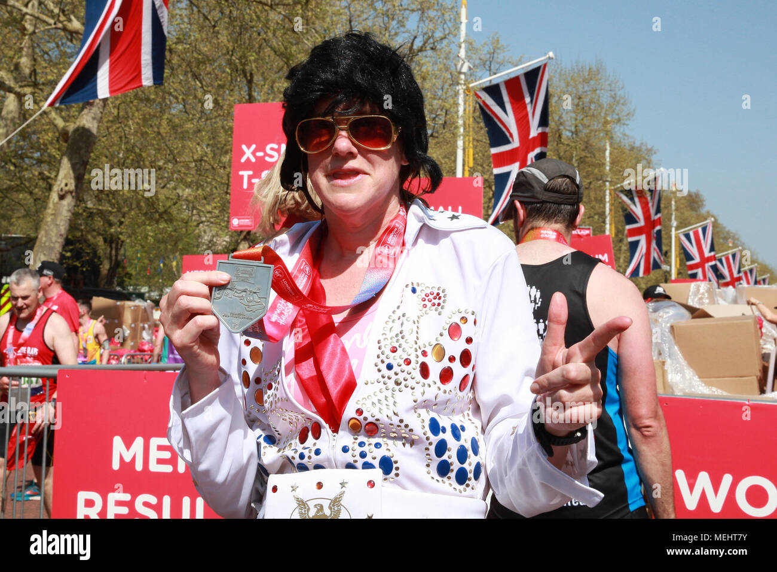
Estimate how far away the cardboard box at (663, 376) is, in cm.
506.6
